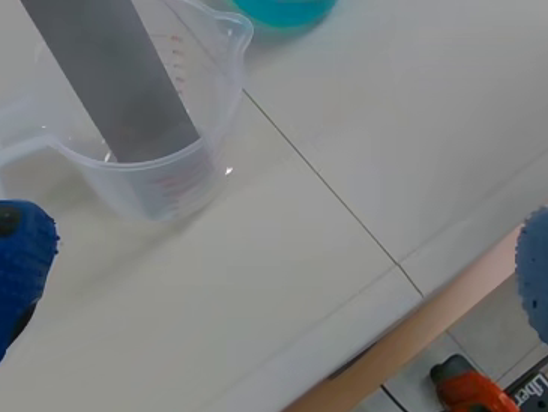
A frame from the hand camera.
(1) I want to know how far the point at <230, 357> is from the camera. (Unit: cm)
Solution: 28.5
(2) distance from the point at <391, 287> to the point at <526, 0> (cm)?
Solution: 22.3
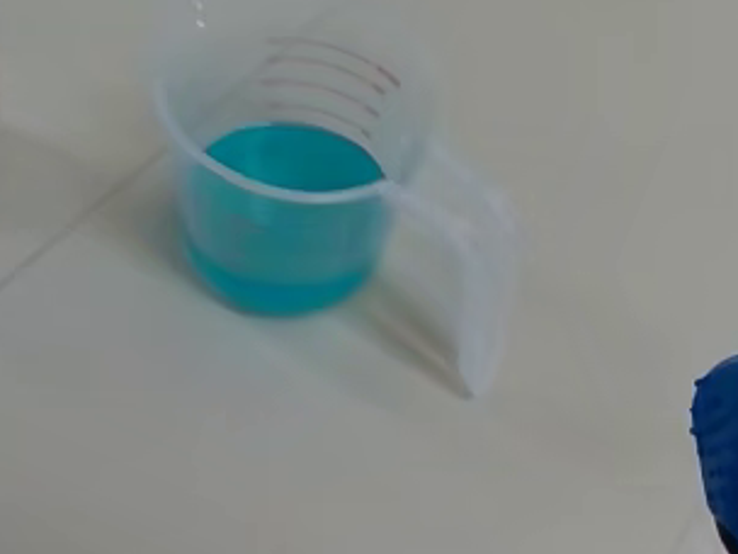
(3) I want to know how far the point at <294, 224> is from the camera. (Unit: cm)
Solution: 30.4
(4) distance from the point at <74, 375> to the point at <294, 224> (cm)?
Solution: 10.2
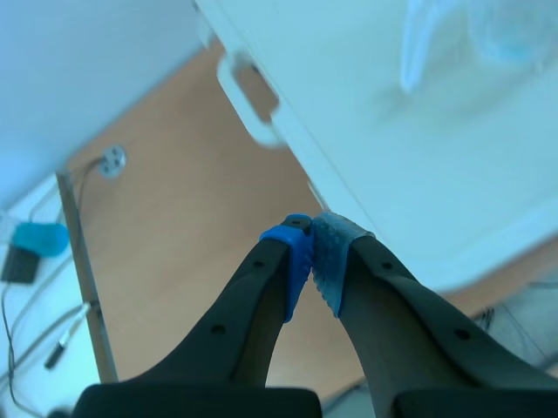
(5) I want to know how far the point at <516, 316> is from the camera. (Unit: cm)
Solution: 53.0
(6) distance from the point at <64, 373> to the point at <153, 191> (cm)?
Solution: 36.3
